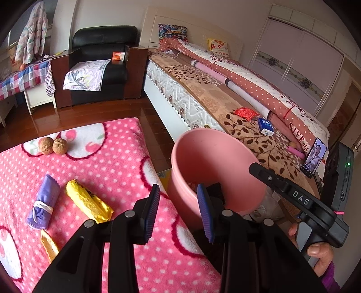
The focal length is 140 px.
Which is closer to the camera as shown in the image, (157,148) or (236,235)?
(236,235)

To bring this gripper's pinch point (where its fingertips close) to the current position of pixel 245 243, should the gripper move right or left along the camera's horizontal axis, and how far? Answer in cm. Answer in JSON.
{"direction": "right", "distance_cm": 3.2}

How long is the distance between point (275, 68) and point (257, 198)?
2.87 m

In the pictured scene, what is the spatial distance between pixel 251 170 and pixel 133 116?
44.56 inches

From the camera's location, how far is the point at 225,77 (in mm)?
735

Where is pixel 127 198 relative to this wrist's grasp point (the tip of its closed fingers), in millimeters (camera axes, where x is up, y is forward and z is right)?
(-39, 77, -86)

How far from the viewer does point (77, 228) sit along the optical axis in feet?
0.48

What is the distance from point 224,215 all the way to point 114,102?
141.1 centimetres

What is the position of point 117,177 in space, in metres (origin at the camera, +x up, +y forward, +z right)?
(-0.043, 0.226, -0.111)

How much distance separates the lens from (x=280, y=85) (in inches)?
72.74

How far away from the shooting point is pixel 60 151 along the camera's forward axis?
0.20 m

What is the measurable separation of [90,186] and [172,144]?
85.7 centimetres

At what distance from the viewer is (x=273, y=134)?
18.80 inches

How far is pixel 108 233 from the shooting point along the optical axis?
6.3cm

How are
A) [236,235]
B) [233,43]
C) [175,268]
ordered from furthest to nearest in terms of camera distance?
[233,43]
[175,268]
[236,235]

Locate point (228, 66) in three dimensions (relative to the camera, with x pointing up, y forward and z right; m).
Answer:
(0.535, 0.696, 0.300)

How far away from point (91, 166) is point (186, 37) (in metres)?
1.99

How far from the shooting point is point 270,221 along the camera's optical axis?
63 millimetres

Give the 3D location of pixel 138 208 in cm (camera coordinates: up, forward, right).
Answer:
(-3.7, 8.6, -2.7)

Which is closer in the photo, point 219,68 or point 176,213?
point 176,213

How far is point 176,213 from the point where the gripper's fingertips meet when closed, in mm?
99

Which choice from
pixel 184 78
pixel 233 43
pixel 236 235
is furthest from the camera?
pixel 233 43

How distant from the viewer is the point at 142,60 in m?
1.02

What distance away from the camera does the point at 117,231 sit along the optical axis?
0.198 feet

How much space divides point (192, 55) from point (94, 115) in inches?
38.35

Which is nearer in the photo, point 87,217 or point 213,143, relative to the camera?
point 87,217

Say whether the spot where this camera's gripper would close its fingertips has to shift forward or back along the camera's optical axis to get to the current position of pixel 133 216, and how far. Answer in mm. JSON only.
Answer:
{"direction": "back", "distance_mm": 56}
